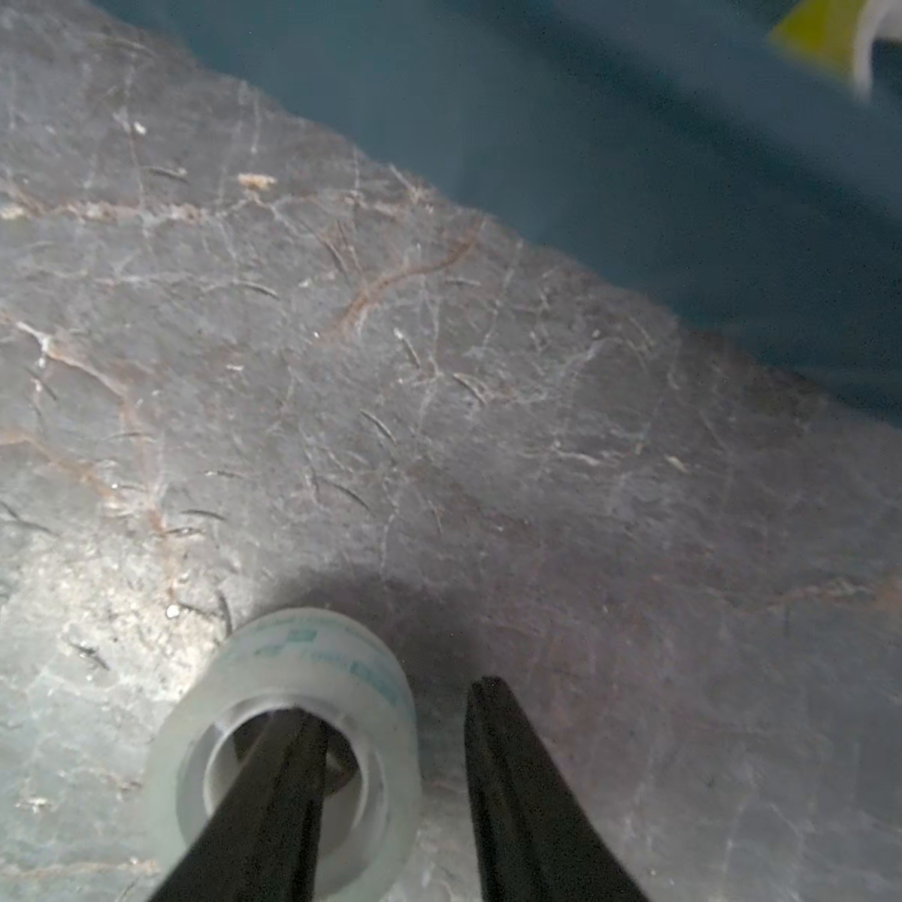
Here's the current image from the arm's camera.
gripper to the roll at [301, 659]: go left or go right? Relative to the gripper, the roll at [301, 659] is on the left.
